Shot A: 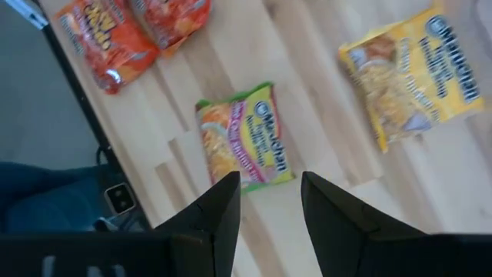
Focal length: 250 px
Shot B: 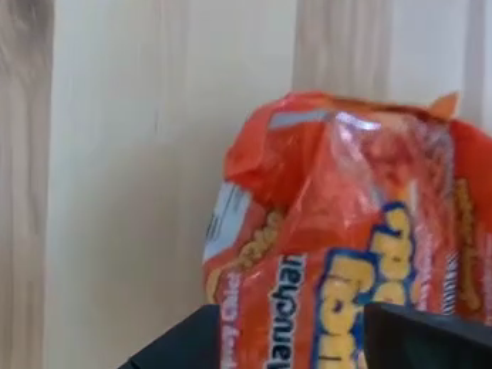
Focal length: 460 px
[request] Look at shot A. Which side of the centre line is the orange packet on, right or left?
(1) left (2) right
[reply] 1
